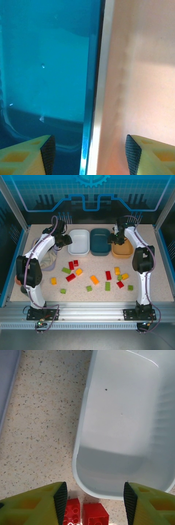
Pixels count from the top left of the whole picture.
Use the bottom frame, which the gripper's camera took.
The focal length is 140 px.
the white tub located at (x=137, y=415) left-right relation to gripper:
right
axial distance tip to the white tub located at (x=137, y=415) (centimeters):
18.0
